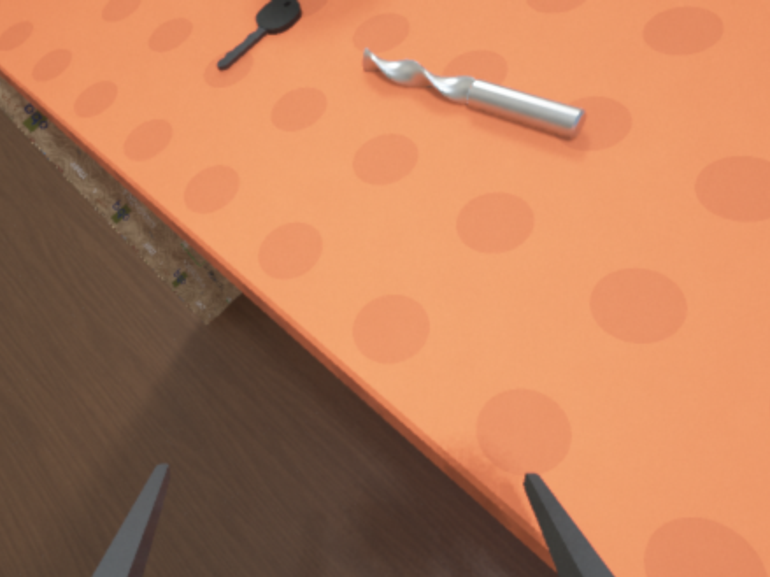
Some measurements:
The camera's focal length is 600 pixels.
Question: Is the key left or right of the gripper, and by how much (centimeters)? Write numbers in words.
Answer: Three centimetres to the left.

Question: Which direction and how far sideways to align the fingertips with the drill bit (centimeters)? Write numbers in words.
Answer: Six centimetres to the right.

Question: If the hand keeps moving straight where it points, how far until the fingertips are level with the key (centimeters)? Write numbers in words.
Answer: Twenty-four centimetres.

